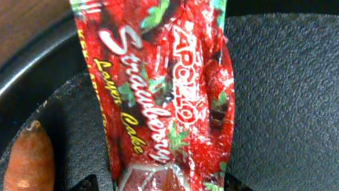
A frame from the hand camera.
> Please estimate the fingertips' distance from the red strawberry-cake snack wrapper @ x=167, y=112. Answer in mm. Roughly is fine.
40
